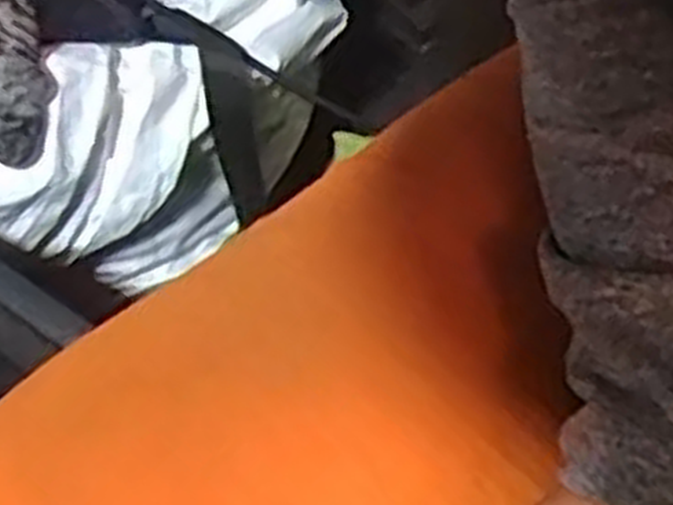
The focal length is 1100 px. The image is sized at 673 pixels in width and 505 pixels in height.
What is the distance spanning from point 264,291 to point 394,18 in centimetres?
58.1

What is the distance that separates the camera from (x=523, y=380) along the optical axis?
0.354 meters

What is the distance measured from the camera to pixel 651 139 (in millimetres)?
339

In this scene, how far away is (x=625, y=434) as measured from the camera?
0.314m

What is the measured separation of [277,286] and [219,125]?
307 millimetres

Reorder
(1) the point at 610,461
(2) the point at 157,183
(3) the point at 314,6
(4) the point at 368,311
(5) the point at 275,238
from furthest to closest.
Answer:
(3) the point at 314,6, (2) the point at 157,183, (5) the point at 275,238, (4) the point at 368,311, (1) the point at 610,461

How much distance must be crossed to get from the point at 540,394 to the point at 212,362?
0.104 meters

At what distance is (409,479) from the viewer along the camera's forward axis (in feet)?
1.128

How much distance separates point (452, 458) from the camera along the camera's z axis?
0.348 meters

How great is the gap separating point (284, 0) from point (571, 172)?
1.208 feet

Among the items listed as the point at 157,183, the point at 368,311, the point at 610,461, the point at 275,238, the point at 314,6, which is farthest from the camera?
the point at 314,6

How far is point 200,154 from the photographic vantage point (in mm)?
646

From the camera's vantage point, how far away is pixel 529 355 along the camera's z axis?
1.167 feet

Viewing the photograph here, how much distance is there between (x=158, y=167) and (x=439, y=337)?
31.4 cm

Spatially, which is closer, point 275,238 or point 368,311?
point 368,311

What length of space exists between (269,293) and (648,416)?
12.0 centimetres

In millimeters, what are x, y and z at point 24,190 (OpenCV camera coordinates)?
(-165, -32, 567)

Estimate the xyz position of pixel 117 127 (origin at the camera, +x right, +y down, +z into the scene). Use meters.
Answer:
(-0.126, -0.072, 0.622)

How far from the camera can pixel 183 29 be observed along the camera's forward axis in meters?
0.636

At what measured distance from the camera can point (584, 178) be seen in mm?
354

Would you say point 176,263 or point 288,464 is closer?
point 288,464

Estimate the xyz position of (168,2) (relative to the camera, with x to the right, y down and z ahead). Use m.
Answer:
(-0.105, -0.156, 0.672)
